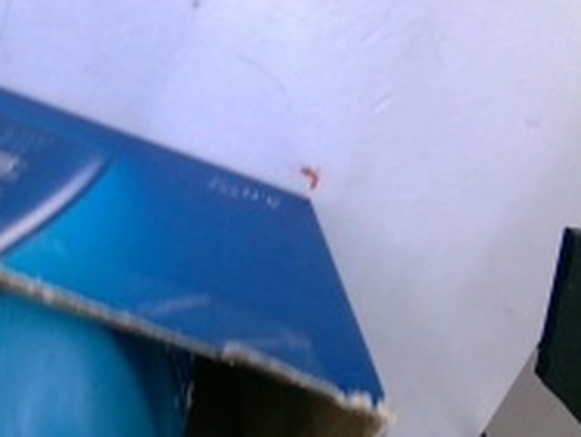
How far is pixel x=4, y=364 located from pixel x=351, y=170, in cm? 19.4 cm
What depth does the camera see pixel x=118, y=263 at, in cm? 17.0 cm
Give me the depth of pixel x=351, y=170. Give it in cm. 31.6 cm
